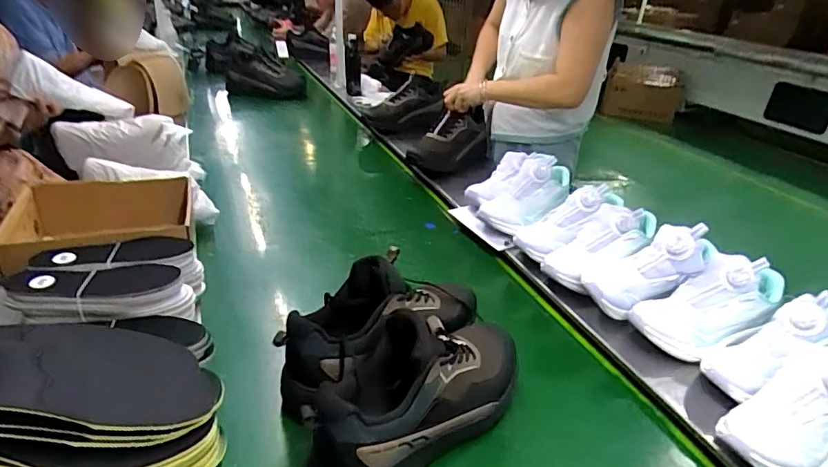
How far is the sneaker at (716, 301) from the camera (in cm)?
73.8
